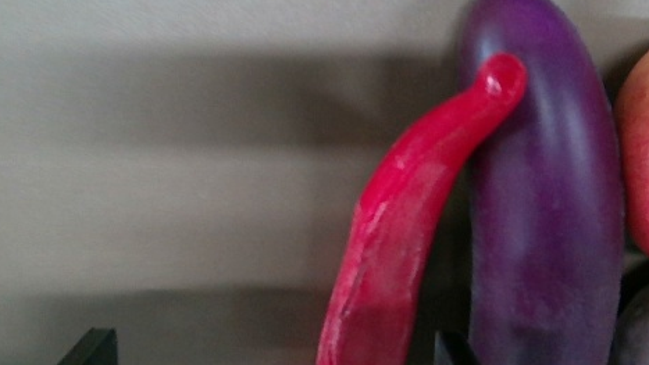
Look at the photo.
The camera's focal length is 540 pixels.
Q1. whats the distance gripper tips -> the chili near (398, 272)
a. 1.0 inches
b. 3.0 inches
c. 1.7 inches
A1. c

